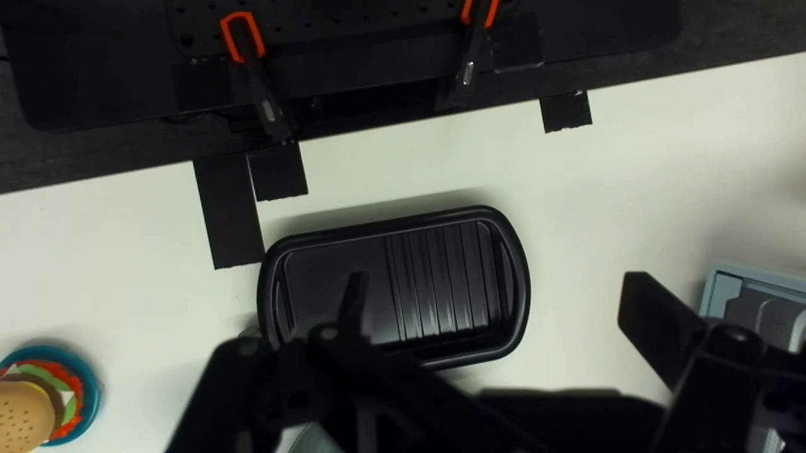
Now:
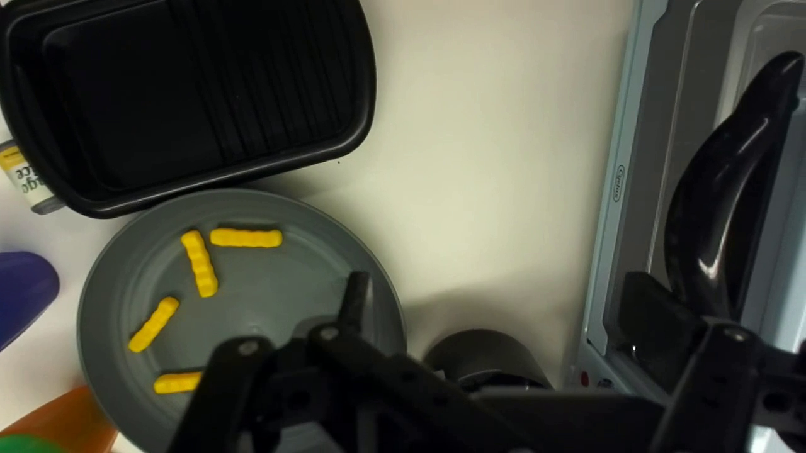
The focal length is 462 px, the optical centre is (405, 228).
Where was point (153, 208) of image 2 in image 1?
hidden
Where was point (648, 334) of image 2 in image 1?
on the gripper
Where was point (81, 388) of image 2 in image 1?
out of view
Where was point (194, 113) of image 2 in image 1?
[387, 315]
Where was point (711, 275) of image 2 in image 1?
out of view
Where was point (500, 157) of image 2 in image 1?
[603, 361]
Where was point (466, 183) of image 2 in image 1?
[576, 378]
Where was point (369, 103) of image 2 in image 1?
[523, 324]
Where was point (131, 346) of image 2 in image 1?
out of view
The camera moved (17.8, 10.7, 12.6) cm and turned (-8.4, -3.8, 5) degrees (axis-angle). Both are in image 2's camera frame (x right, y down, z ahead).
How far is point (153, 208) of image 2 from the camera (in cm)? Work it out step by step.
Match in image 1: hidden, so can't triangulate
Depth ≈ 33.4 cm
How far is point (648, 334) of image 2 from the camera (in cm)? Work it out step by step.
Match in image 1: it moves with the camera, so can't triangulate
Depth ≈ 14.0 cm
